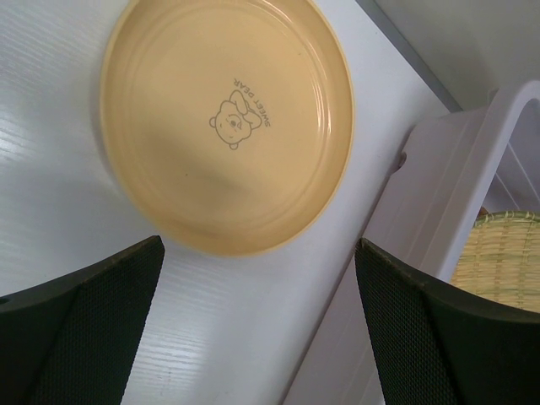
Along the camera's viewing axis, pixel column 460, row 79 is 397 millimeters out.
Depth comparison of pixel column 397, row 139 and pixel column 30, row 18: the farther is pixel column 397, row 139.
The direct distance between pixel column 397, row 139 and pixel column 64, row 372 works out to 358 millimeters.
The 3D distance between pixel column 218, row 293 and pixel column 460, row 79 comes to 374 millimeters.
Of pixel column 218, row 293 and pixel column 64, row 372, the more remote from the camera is pixel column 218, row 293.
